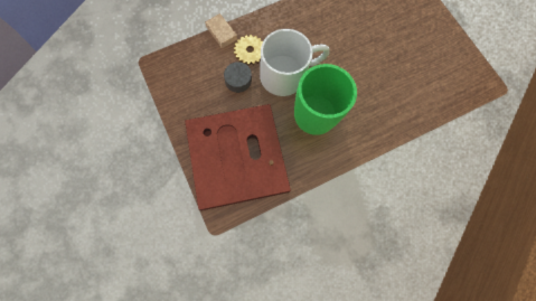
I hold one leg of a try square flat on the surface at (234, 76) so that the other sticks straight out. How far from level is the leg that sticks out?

90 deg.

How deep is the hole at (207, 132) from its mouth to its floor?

0.6 in.

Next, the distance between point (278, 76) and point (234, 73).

3.4 in.

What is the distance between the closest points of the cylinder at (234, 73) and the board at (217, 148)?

1.5 in.

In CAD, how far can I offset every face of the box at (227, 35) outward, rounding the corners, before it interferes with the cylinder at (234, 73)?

1.8 in.

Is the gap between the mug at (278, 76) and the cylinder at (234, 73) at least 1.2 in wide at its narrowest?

Nope.

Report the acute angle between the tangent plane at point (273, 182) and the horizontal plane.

0 deg.

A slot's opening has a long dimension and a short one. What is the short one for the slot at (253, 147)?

0.7 in.

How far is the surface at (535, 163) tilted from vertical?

0 deg.

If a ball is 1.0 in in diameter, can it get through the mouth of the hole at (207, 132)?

Nope.

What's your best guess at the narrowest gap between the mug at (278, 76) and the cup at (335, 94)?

0.4 in.

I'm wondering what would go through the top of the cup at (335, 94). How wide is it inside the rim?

2.9 in.

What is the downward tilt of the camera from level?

76 deg.

